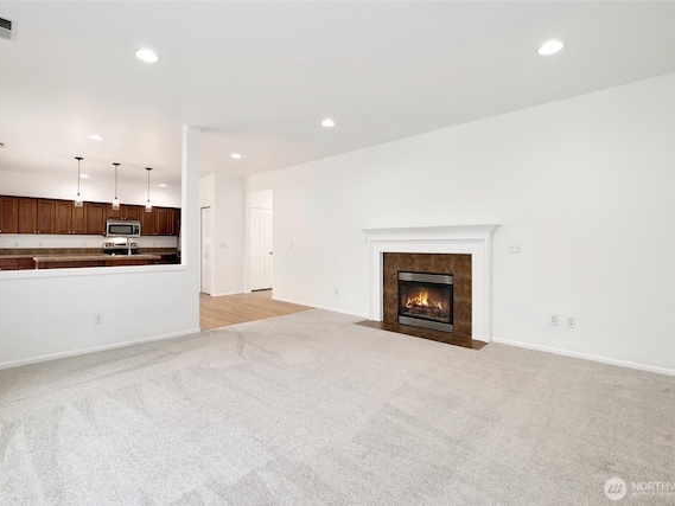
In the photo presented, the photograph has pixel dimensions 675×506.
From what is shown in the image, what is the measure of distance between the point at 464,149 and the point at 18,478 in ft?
16.0

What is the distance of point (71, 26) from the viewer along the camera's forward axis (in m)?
2.40

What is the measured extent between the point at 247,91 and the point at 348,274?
325cm

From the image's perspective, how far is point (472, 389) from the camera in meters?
2.86

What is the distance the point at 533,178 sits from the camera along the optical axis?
154 inches

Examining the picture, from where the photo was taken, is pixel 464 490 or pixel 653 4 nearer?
pixel 464 490

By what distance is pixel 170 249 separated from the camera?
9.59 meters

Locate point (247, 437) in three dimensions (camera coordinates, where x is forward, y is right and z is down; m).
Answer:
(2.13, -0.56, 1.14)

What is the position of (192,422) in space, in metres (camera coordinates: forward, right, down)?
(2.30, -0.97, 1.13)

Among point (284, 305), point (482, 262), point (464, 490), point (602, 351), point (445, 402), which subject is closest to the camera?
point (464, 490)

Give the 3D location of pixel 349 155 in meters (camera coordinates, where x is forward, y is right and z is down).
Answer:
(5.78, 0.19, -1.63)

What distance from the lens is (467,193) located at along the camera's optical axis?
4435mm

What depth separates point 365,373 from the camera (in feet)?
10.4

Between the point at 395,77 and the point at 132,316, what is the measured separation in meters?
3.91

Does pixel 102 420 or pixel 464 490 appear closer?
pixel 464 490

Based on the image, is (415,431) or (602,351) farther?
(602,351)

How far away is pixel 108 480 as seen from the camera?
1723 millimetres

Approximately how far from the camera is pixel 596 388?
114 inches

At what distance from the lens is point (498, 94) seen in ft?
11.6

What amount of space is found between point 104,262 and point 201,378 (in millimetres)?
5352

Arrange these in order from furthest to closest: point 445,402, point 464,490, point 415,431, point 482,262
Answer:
point 482,262 → point 445,402 → point 415,431 → point 464,490

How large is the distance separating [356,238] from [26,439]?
175 inches

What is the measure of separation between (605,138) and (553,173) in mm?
527
